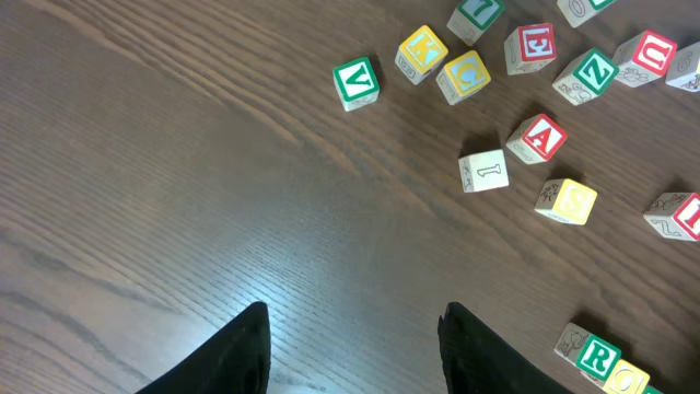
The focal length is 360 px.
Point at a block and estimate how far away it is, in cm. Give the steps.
Pixel: (421, 54)
Endpoints: (401, 70), (438, 39)
Span in pixels = sqrt((438 - 401)^2 + (70 - 39)^2) = 48 px
Actual span: about 3.8 cm
Depth = focal length * actual span / span in pixels = 360 * 3.8 / 48 = 28.5 cm
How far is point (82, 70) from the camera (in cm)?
31.5
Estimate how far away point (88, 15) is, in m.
0.316
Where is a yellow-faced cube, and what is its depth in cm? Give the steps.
Pixel: (567, 198)
Endpoints: (558, 220), (574, 182)
Span in pixels = sqrt((574 - 558)^2 + (220 - 182)^2) = 41 px
Actual span: about 3.4 cm
Depth = focal length * actual span / span in pixels = 360 * 3.4 / 41 = 29.9 cm
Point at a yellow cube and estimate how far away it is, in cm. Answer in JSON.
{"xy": [628, 379], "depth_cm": 28.6}
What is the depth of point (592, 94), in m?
0.293
